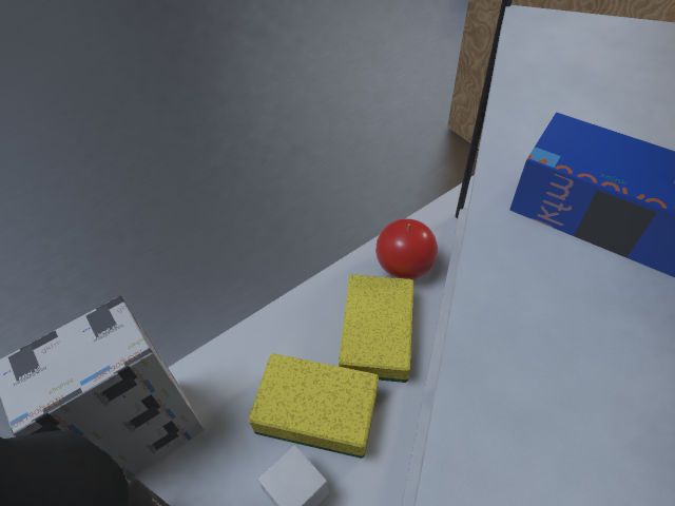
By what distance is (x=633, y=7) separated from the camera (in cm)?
111.3

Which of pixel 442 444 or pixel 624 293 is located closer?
pixel 442 444

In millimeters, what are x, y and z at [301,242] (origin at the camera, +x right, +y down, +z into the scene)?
(-104, -29, 1521)

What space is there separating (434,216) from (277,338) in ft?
0.812

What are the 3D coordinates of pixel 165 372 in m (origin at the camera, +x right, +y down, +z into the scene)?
(-0.131, 0.091, 0.402)

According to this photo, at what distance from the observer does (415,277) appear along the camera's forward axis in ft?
1.897

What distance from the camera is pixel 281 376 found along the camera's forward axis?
1.634 feet

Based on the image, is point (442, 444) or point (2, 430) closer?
point (442, 444)

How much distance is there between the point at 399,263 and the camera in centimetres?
56.1

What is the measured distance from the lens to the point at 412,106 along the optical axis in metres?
1.880

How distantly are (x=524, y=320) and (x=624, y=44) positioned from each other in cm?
27.0

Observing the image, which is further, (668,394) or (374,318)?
(374,318)

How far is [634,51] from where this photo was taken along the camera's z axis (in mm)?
398

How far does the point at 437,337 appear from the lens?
0.537 m

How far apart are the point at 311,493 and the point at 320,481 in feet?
0.038

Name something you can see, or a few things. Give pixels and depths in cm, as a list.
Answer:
- box [99,388]: 36.7 cm
- sponge [315,405]: 48.0 cm
- cube [293,481]: 43.5 cm

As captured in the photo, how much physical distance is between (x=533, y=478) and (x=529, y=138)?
0.212m

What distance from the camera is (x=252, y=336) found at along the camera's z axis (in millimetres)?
564
